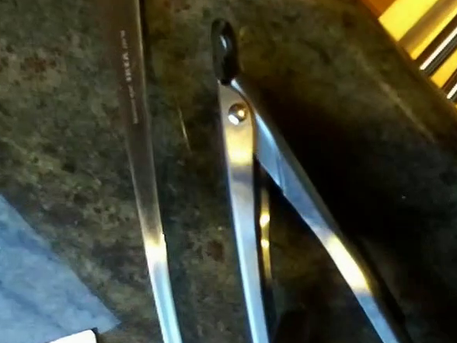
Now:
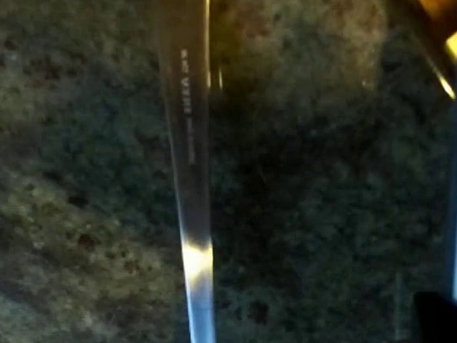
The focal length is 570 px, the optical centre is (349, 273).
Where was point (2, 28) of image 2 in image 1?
[3, 36]
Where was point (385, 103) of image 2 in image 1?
[292, 51]
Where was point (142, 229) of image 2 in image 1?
[117, 185]
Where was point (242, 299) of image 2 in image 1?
[201, 239]
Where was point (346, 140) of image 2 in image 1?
[265, 89]
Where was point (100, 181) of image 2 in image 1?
[83, 149]
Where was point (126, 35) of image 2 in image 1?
[86, 27]
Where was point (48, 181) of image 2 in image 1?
[47, 153]
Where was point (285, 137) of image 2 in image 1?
[216, 93]
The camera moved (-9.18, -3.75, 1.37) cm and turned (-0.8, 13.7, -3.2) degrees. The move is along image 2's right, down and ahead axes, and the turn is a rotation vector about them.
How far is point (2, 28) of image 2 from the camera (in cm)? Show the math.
Match in image 1: (3, 36)
Lens distortion: small
Corrected for the turn = (3, 36) rotated by (0.8, -13.7, 3.2) degrees = (-205, -51)
Disparity in x = -205 - 2 = -207 px
Pixels from centre = -205 - 349 = -554 px
Depth = (focal length × move right - pixels from centre × move ahead) / disparity = (570 × (-9.18) - (-554) × 1.37) / (-207) = (-5232.6 - (-758.98)) / (-207) = -4473.62 / (-207) = 21.6 cm
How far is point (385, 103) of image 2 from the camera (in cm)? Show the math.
Match in image 1: (292, 51)
Lens distortion: small
Corrected for the turn = (292, 51) rotated by (0.8, -13.7, 3.2) degrees = (161, 23)
Disparity in x = 161 - 385 = -224 px
Pixels from centre = 161 - 349 = -188 px
Depth = (focal length × move right - pixels from centre × move ahead) / disparity = (570 × (-9.18) - (-188) × 1.37) / (-224) = (-5232.6 - (-257.56)) / (-224) = -4975.04 / (-224) = 22.2 cm
